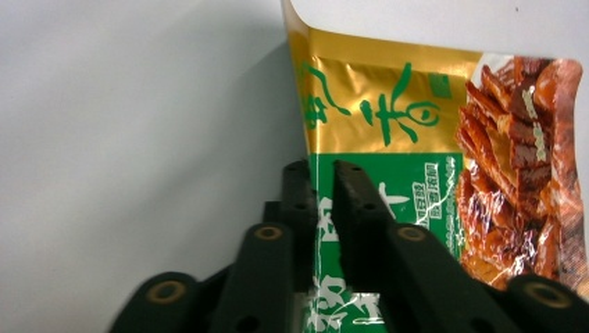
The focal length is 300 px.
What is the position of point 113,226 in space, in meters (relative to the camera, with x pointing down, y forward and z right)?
(0.024, 0.122, -0.074)

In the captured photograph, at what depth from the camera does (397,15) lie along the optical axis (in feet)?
0.529

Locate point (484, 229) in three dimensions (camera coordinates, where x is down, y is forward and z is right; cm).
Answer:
(3.3, 15.7, 9.9)

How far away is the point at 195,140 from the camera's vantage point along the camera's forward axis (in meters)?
0.132

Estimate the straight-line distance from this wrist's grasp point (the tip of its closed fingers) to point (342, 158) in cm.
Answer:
2.0

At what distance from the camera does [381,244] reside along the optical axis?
0.253 feet

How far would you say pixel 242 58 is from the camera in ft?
0.453

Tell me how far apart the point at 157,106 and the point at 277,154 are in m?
0.056

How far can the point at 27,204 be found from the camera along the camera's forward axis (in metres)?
0.114

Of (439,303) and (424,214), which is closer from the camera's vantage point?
(439,303)

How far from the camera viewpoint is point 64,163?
0.117 meters

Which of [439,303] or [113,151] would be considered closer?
[439,303]

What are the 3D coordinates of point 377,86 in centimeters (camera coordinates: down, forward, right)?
(-3.7, 13.9, 3.8)

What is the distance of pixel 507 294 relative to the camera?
0.058 meters

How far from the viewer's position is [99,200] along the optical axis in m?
0.121

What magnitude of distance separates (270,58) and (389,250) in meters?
0.106

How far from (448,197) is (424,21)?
0.322 ft

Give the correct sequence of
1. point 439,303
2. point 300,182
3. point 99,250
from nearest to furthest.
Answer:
point 439,303 < point 300,182 < point 99,250

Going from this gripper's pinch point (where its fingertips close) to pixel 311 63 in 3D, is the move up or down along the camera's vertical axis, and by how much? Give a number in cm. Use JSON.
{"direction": "up", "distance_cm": 5.0}

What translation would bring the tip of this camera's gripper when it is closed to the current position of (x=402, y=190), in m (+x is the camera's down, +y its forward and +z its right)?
(0.003, 0.023, 0.039)

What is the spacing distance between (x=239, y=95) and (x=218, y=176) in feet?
0.126

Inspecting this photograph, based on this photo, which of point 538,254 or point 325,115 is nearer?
point 325,115

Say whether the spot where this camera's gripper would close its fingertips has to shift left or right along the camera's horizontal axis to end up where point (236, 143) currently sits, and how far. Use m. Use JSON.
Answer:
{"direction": "left", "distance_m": 0.036}

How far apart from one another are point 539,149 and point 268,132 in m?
0.156

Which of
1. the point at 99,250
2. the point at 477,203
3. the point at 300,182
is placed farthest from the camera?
the point at 477,203

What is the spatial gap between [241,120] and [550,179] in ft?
0.583

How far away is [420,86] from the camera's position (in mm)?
153
